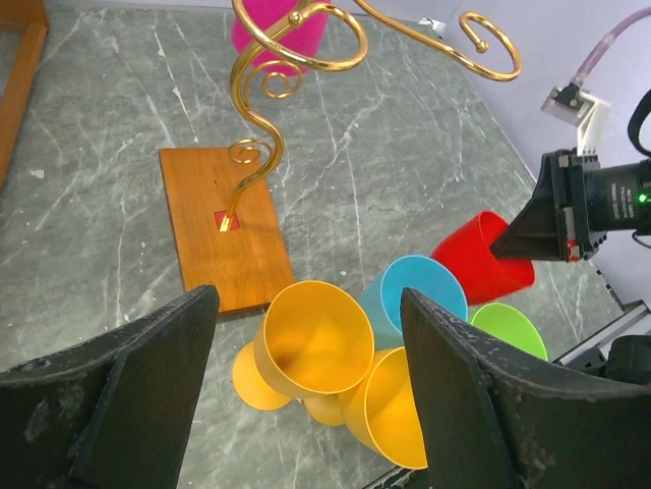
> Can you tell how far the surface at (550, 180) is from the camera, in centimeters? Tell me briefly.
In this image, the depth of the surface at (550, 180) is roughly 36.0 centimeters.
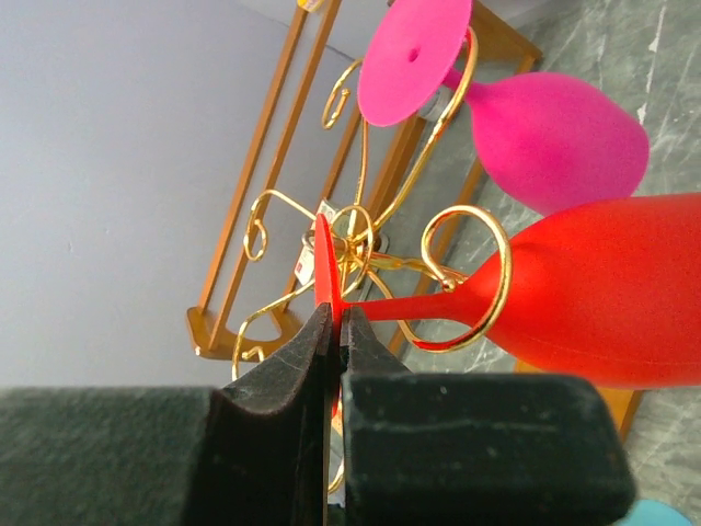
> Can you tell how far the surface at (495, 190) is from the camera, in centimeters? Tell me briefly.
In this image, the depth of the surface at (495, 190) is roughly 58.1 centimeters.
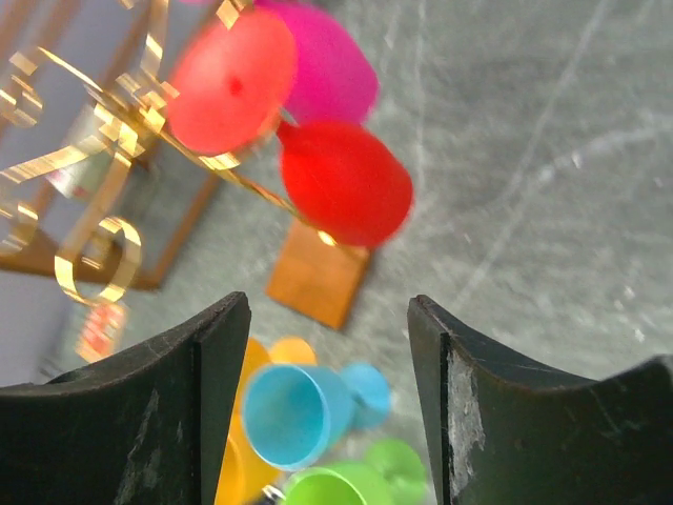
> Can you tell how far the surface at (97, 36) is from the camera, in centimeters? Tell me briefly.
In this image, the depth of the surface at (97, 36) is roughly 73.6 centimeters.
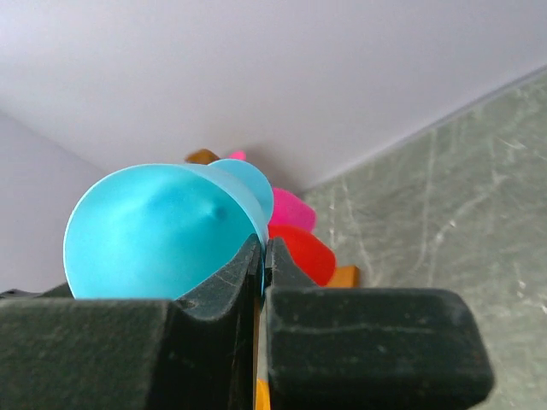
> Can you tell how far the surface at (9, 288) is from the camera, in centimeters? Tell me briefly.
In this image, the depth of the surface at (9, 288) is roughly 73.3 centimeters.
